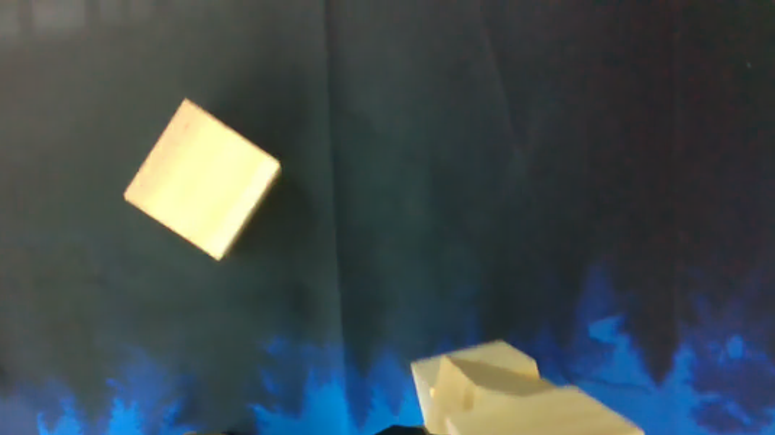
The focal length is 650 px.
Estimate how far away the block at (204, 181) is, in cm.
33.9
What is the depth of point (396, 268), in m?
0.411
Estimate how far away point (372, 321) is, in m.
0.413
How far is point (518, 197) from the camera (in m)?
0.411
